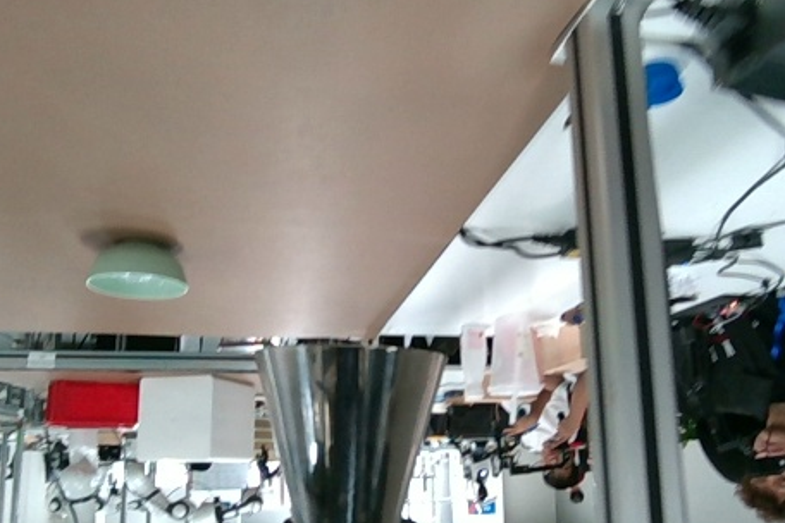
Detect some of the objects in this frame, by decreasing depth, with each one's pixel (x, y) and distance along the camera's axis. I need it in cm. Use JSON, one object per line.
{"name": "red box", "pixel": [69, 403], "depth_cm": 235.8}
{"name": "white box", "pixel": [203, 417], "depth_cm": 220.6}
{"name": "clear plastic container", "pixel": [472, 343], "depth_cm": 156.4}
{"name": "clear plastic container", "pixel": [515, 374], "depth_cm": 147.1}
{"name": "green bowl", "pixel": [145, 270], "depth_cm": 88.0}
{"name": "blue round object", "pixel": [663, 79], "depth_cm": 53.1}

